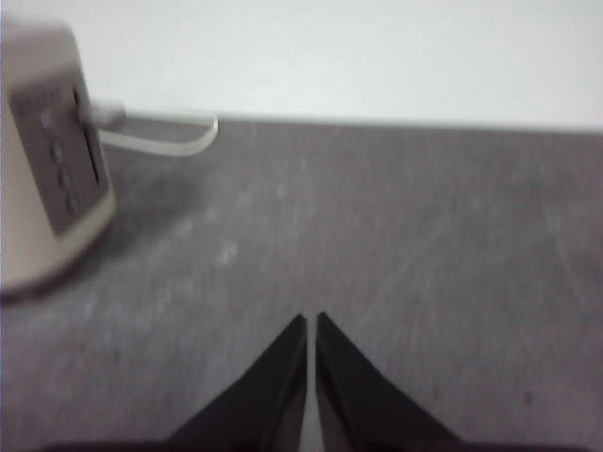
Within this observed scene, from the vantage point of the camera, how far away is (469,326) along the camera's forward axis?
301 mm

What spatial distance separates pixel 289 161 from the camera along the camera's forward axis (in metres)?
0.55

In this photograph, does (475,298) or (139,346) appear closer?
(139,346)

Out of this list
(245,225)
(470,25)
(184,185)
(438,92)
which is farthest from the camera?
(438,92)

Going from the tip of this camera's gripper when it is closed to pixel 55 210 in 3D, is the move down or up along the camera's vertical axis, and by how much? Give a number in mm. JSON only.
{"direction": "up", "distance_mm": 40}

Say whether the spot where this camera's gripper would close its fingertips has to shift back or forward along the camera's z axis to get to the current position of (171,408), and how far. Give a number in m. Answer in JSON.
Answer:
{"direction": "forward", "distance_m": 0.116}

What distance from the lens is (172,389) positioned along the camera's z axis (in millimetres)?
250

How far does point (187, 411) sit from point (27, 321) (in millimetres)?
143

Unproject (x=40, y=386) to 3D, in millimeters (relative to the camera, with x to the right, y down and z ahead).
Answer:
(-156, 94, 248)

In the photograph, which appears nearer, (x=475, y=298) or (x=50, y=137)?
(x=50, y=137)

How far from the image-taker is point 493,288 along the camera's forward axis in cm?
33.8

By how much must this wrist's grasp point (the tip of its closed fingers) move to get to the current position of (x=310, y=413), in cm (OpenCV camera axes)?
(0.0, 7.6, 11.6)

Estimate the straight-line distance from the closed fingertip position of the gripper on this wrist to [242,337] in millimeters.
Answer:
177

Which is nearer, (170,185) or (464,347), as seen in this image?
(464,347)

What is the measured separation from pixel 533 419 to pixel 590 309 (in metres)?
0.13

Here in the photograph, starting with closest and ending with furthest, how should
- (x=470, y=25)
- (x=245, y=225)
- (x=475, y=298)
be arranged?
(x=475, y=298)
(x=245, y=225)
(x=470, y=25)

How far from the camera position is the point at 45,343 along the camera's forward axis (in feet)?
0.91

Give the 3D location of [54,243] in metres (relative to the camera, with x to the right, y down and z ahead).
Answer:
(-0.181, 0.013, 0.304)

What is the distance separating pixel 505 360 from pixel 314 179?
299 mm

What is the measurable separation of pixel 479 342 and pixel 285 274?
0.15m

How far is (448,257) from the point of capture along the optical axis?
1.226 ft

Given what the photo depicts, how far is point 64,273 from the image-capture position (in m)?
0.33

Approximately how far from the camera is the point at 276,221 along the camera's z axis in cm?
42.1

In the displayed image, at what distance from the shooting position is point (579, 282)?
0.35 metres

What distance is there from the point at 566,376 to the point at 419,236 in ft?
0.55

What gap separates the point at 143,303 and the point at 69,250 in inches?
2.73

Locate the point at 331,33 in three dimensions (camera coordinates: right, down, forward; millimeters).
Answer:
(33, -286, 636)
